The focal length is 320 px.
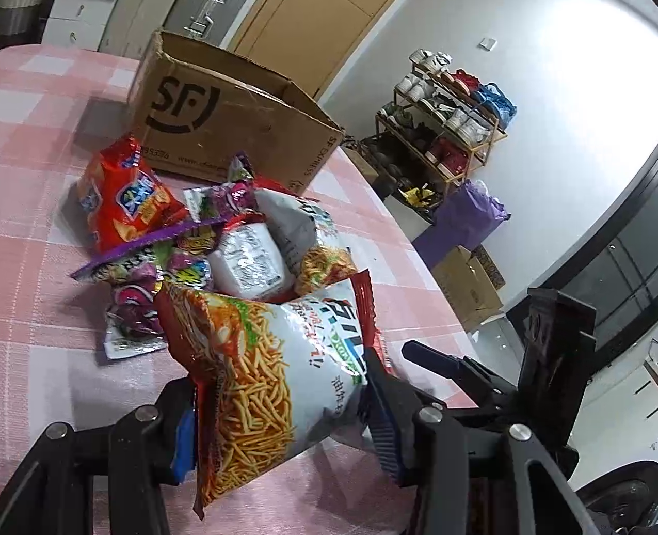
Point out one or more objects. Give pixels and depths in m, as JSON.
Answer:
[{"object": "orange-red chip bag", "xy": [122, 199], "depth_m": 0.183}]

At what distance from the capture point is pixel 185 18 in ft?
4.736

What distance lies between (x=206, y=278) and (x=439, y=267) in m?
1.807

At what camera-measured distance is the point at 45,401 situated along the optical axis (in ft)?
0.356

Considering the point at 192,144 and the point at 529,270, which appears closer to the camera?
the point at 192,144

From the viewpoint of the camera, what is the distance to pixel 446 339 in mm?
451

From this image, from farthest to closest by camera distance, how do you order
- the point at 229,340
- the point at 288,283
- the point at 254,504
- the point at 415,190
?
the point at 415,190
the point at 288,283
the point at 254,504
the point at 229,340

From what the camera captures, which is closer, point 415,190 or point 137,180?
point 137,180

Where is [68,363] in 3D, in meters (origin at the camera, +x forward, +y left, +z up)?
(0.132, 0.150, -0.057)

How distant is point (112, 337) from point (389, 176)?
2274 millimetres

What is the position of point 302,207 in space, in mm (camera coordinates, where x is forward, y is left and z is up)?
(250, 21, 48)

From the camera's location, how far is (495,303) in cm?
165.7

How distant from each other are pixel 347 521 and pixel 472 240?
1.936 m

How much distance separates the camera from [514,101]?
1.950 meters

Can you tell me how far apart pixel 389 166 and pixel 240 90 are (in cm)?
215.2

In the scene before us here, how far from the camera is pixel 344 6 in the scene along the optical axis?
7.907ft

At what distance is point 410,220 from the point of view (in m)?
1.726

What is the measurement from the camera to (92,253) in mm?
188
